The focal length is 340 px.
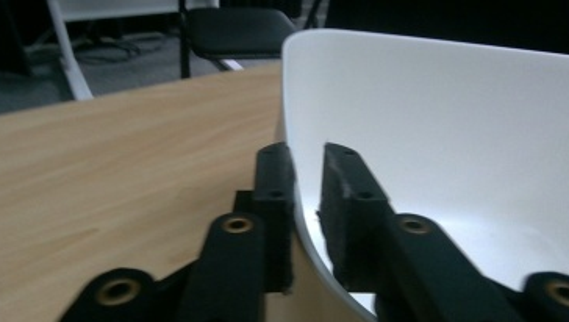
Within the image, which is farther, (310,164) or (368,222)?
(310,164)

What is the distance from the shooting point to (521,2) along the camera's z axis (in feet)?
2.931

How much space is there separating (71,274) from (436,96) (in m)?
0.286

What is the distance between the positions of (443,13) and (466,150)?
38.52 inches

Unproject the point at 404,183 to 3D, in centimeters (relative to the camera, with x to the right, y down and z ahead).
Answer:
(9.7, 1.8, 27.9)

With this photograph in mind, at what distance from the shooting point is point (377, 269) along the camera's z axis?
0.079 m

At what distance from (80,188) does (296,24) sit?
7.931ft

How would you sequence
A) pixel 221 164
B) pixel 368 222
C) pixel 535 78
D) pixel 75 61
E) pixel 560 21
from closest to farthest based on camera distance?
pixel 368 222 → pixel 535 78 → pixel 221 164 → pixel 560 21 → pixel 75 61

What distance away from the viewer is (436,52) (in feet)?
0.787

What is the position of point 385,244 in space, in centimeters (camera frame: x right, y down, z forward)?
(2.1, 1.8, 7.3)

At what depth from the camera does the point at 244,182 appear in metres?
0.306

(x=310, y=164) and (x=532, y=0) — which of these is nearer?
(x=310, y=164)

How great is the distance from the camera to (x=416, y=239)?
0.068m

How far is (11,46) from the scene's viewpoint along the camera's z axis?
4.059 feet

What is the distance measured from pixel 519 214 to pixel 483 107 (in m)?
0.104

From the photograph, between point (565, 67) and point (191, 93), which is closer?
point (565, 67)

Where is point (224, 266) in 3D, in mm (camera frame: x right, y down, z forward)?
(-11, 19, 62)

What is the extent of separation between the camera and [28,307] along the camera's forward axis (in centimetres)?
19.8

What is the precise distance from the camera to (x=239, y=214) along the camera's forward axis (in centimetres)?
7.6

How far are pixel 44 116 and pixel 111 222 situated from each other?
6.95 inches

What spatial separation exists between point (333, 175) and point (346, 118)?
0.164 meters

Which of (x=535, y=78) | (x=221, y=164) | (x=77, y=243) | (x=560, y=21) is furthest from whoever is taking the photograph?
(x=560, y=21)

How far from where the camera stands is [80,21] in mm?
1716
